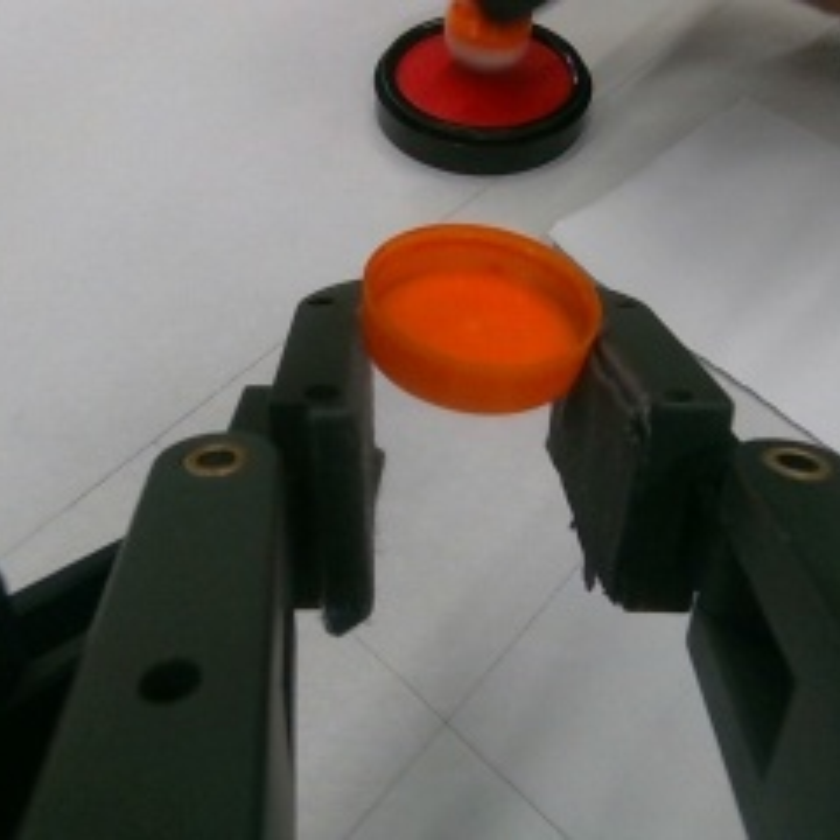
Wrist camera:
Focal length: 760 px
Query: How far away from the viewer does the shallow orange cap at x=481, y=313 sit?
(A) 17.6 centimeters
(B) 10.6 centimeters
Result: B
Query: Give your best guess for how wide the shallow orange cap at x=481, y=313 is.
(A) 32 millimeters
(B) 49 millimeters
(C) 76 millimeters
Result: A
